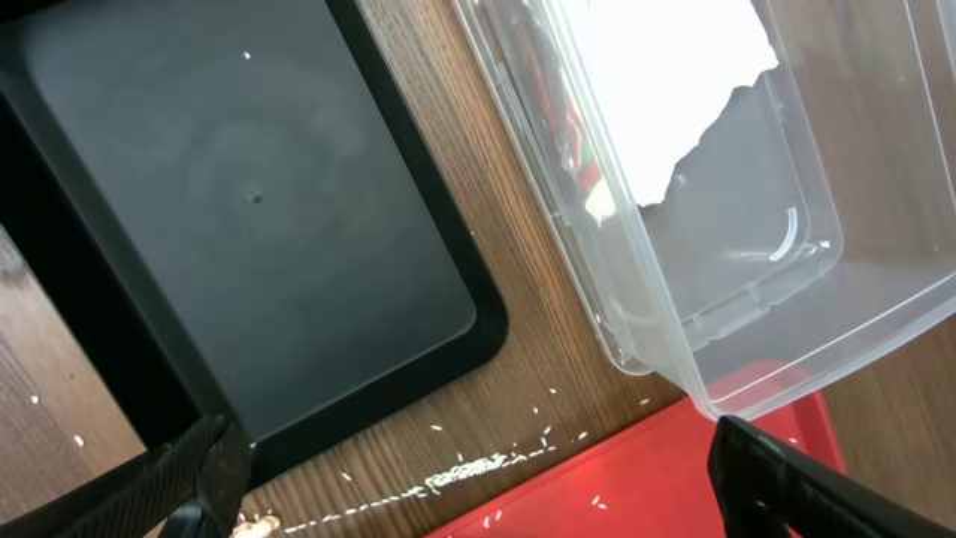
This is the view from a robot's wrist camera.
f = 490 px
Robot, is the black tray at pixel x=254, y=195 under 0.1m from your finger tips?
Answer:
nope
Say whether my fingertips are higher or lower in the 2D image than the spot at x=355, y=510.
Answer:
higher
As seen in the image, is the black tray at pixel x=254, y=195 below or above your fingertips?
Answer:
above
